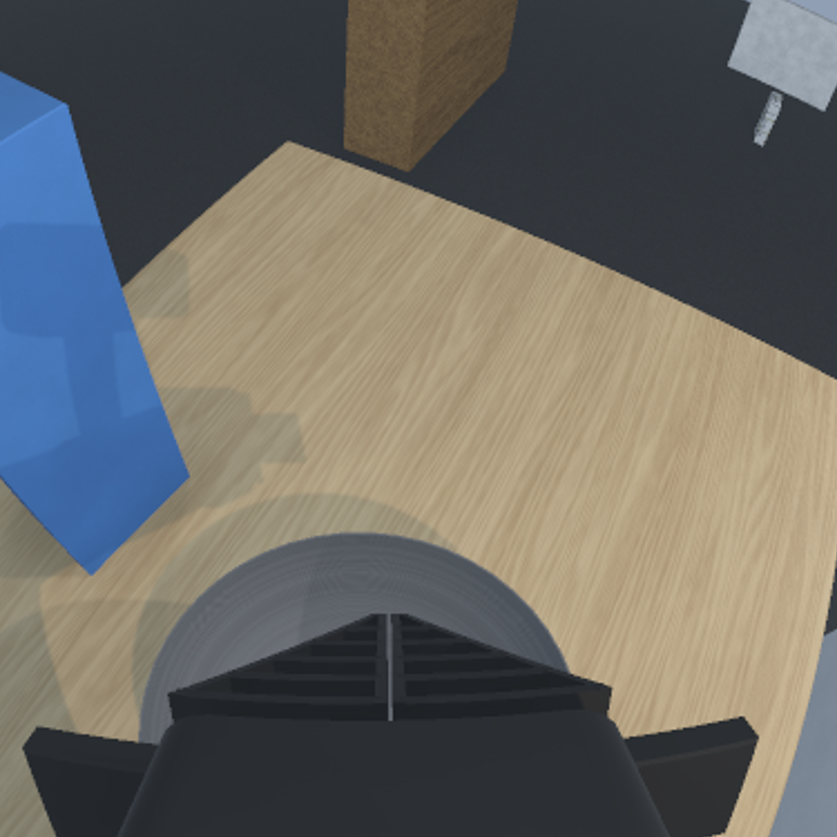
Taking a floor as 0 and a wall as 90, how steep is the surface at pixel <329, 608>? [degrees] 45
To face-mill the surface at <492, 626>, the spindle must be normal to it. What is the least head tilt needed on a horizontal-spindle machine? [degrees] 31
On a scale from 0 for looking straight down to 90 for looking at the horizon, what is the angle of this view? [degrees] 33
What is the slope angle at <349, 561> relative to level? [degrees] 67
